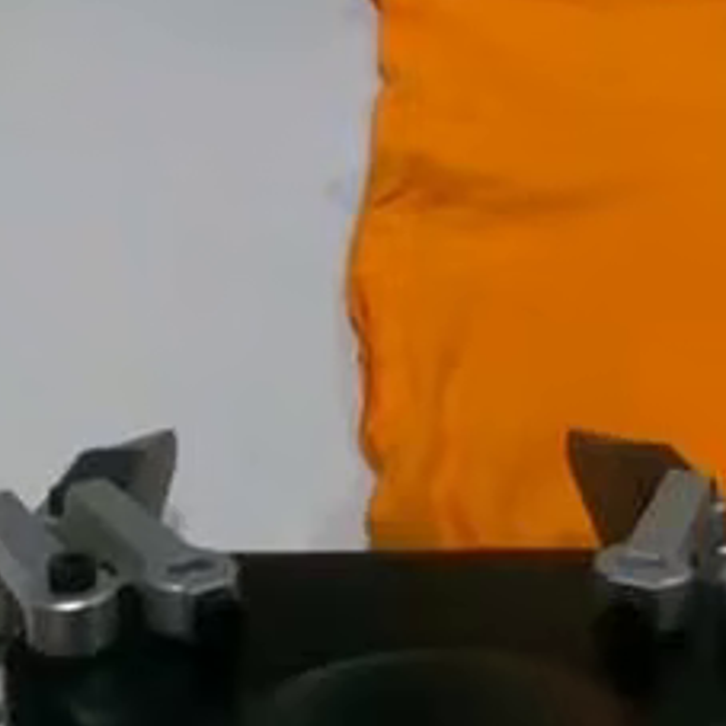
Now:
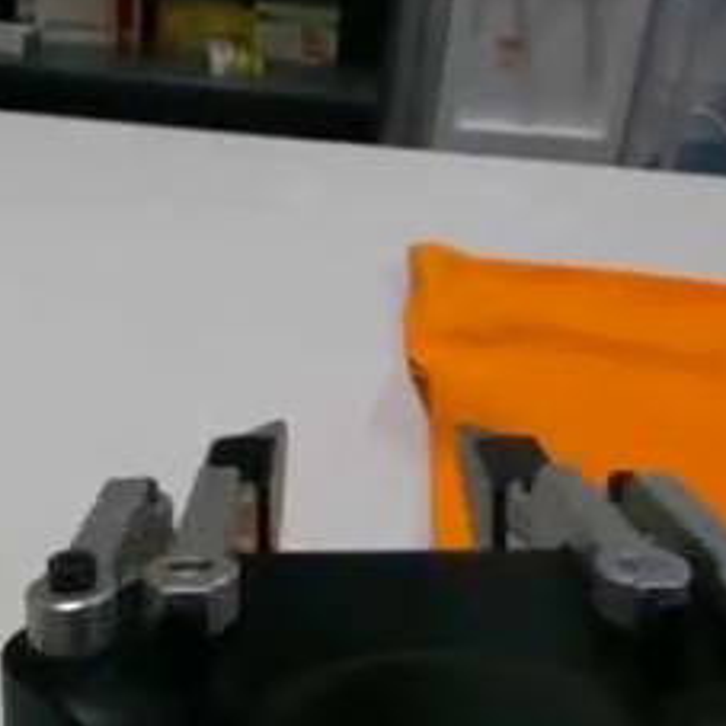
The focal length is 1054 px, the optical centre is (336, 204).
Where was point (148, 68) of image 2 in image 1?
out of view
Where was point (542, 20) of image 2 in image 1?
out of view
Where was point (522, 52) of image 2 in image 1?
out of view
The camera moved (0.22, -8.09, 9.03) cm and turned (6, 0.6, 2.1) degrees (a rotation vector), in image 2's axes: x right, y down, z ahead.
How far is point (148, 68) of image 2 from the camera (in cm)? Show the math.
Match in image 1: out of view, so can't triangulate
Estimated depth ≈ 170.5 cm
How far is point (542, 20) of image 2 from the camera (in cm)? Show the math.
Match in image 1: out of view, so can't triangulate
Estimated depth ≈ 157.2 cm
